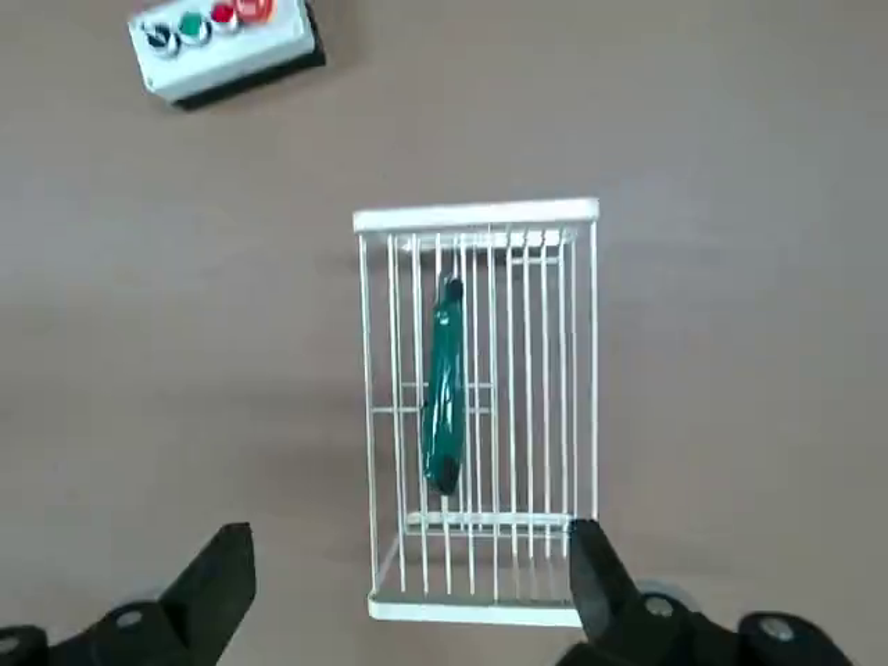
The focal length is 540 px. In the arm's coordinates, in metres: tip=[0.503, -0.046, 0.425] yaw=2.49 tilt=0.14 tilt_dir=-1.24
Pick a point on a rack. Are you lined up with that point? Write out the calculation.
Rack: pixel (582, 360)
Spot straight below the gripper: (485, 372)
Error right in the image ≈ 0.099 m
Error up in the image ≈ 0.013 m
Image right, in the arm's axes = (cos(yaw), sin(yaw)) = (cos(2.49), sin(2.49)) = (-0.795, 0.606)
Image up, in the arm's axes = (-sin(yaw), cos(yaw)) = (-0.606, -0.795)
Move = error right × image right + error up × image up = 0.099 × (-0.795, 0.606) + 0.013 × (-0.606, -0.795) = (-0.087, 0.050) m
Target = tip + move = (0.503, -0.046) + (-0.087, 0.050) = (0.416, 0.004) m
Length of the move = √((-0.087)² + 0.050²) = 0.100 m
Lined up (within 0.02 m)? 0.100 ≥ 0.02, so no
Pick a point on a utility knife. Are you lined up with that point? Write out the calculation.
Utility knife: pixel (446, 387)
Spot straight below the gripper: (485, 372)
Error right in the image ≈ -0.025 m
Error up in the image ≈ 0.001 m
Image right, in the arm's axes = (cos(yaw), sin(yaw)) = (cos(2.49), sin(2.49)) = (-0.795, 0.606)
Image up, in the arm's axes = (-sin(yaw), cos(yaw)) = (-0.606, -0.795)
Move = error right × image right + error up × image up = -0.025 × (-0.795, 0.606) + 0.001 × (-0.606, -0.795) = (0.019, -0.016) m
Target = tip + move = (0.503, -0.046) + (0.019, -0.016) = (0.522, -0.062) m
Length of the move = √(0.019² + (-0.016)²) = 0.025 m
Lined up (within 0.02 m)? 0.025 ≥ 0.02, so no
